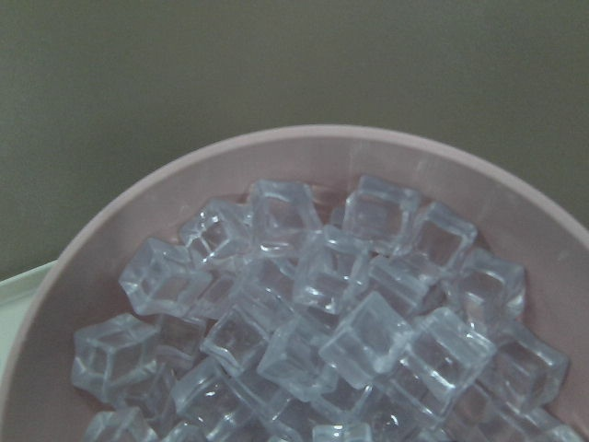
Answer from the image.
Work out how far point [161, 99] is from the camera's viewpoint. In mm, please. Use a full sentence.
The estimated depth of point [161, 99] from the camera is 241 mm.
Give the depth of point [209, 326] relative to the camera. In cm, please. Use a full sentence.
Point [209, 326] has a depth from the camera of 17.2 cm.
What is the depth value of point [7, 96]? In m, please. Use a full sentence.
From the viewpoint of this photo, point [7, 96] is 0.251 m away.
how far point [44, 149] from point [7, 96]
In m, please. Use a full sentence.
Point [7, 96] lies at a distance from point [44, 149] of about 0.041 m.
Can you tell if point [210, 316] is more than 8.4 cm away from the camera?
yes
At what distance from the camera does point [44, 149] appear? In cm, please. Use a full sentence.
The range from the camera to point [44, 149] is 24.6 cm.
